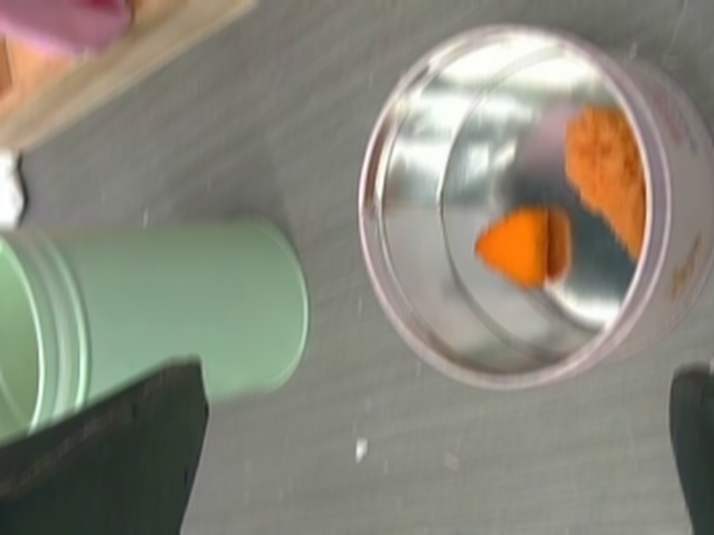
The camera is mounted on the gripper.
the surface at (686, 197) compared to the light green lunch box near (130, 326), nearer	The surface at (686, 197).
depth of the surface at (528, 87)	0.336 m.
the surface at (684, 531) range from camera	0.322 m.
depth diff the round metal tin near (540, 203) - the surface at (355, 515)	-0.106 m.
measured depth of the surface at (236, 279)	0.445 m.
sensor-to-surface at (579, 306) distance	0.346 m.
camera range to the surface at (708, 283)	0.308 m.
